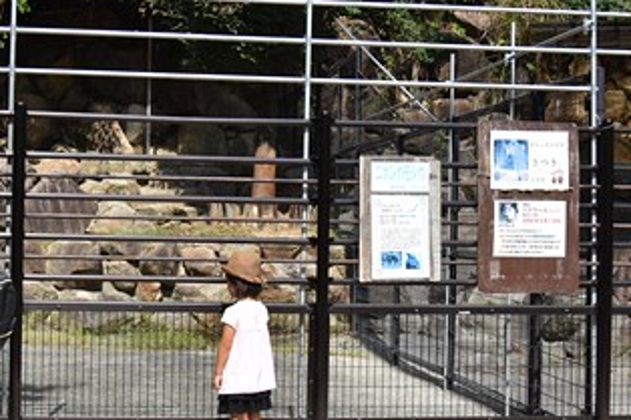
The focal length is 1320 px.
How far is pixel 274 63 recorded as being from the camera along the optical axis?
2195cm

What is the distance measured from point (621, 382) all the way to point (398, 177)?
379 centimetres

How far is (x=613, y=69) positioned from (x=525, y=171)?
16.4 meters

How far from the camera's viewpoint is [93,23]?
26.3m

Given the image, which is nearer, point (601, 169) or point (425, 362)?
point (601, 169)

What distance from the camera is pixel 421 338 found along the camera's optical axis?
1201 centimetres

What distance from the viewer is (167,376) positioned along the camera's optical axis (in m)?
10.6

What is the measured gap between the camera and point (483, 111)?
12.1 metres

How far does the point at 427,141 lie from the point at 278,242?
673 centimetres

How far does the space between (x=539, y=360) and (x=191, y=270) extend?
8187 millimetres

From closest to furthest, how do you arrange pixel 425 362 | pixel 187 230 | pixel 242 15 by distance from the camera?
1. pixel 425 362
2. pixel 187 230
3. pixel 242 15

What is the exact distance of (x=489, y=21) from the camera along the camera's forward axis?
979 inches

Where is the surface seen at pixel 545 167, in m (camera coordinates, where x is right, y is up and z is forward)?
(1.60, 0.30, 9.35)

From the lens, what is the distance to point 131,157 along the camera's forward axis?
8559 mm

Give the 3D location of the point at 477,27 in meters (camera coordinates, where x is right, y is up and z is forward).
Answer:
(3.05, 3.46, 25.23)

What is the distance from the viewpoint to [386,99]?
19.6m

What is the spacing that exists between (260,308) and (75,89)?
18545mm

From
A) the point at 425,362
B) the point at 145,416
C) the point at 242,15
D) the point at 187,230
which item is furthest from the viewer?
the point at 242,15

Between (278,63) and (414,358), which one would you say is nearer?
(414,358)

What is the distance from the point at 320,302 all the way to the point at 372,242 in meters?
0.58

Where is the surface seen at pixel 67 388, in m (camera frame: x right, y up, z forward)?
(-2.00, -1.44, 10.52)

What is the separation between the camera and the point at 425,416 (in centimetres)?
942

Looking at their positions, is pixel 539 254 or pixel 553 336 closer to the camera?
pixel 539 254
